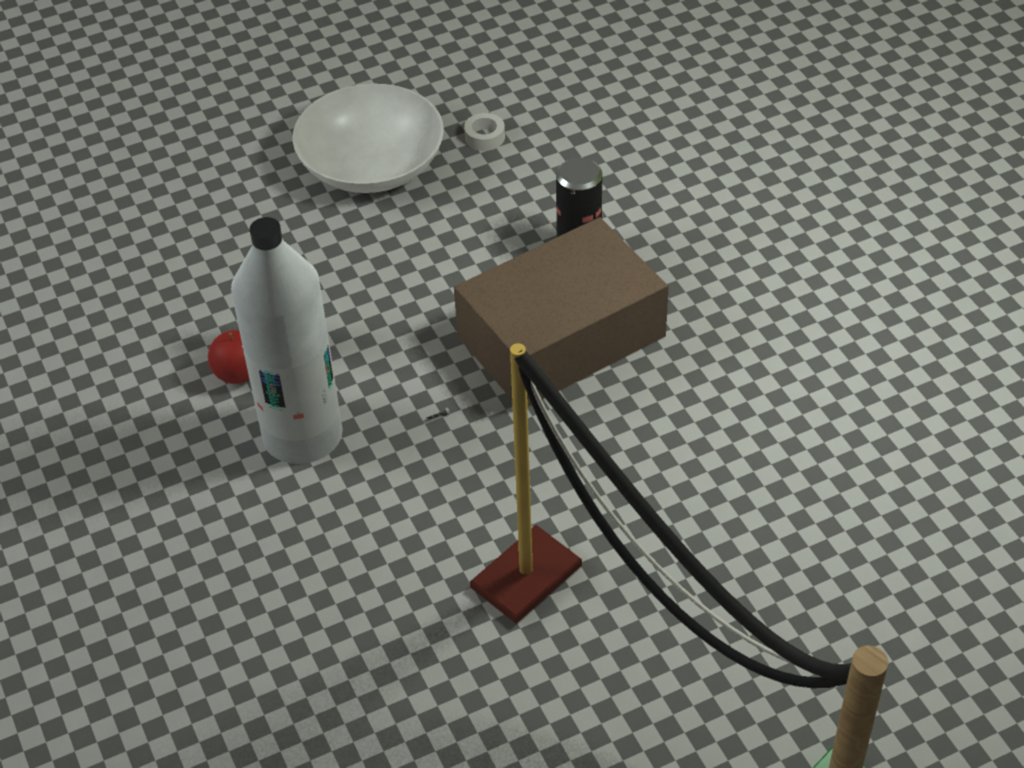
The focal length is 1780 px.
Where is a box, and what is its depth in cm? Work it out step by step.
Position in the image: (563, 307)
Endpoints: (473, 354), (651, 269)
Apparent span = √((651 − 473)² + (354 − 269)²) = 197 px
Actual span ≈ 22.0 cm
Depth = focal length × actual span ÷ apparent span = 1780 × 22.0 ÷ 197 = 198.8 cm
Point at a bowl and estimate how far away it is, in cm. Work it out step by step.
Position in the image: (368, 137)
Endpoints: (293, 138), (441, 138)
Apparent span = 441 − 293 = 148 px
Actual span ≈ 18.4 cm
Depth = focal length × actual span ÷ apparent span = 1780 × 18.4 ÷ 148 = 221.3 cm
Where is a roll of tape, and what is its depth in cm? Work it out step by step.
Position in the image: (484, 139)
Endpoints: (465, 132), (504, 132)
Apparent span = 504 − 465 = 39 px
Actual span ≈ 4.9 cm
Depth = focal length × actual span ÷ apparent span = 1780 × 4.9 ÷ 39 = 223.6 cm
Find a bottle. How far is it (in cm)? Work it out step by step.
Position in the image: (286, 348)
Endpoints: (243, 347), (327, 333)
Apparent span = √((327 − 243)² + (347 − 333)²) = 85 px
Actual span ≈ 8.6 cm
Depth = focal length × actual span ÷ apparent span = 1780 × 8.6 ÷ 85 = 180.1 cm
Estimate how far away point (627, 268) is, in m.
1.986
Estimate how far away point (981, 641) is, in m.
1.752
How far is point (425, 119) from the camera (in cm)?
224.0
